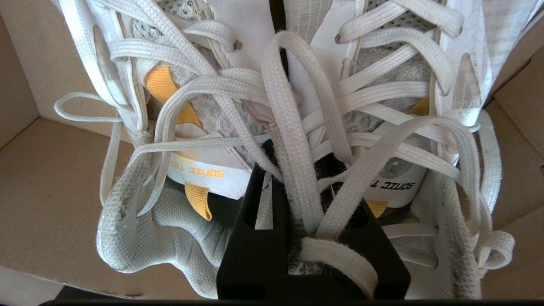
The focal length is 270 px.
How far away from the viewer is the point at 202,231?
0.154m

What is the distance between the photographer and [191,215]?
0.504ft

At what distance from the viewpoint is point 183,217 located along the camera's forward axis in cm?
15.1
